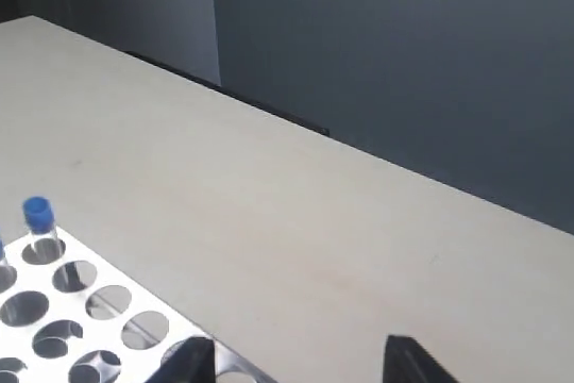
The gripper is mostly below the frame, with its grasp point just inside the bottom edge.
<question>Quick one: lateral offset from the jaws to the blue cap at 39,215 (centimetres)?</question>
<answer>left by 12 cm</answer>
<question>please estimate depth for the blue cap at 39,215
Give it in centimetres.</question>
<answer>about 24 cm</answer>
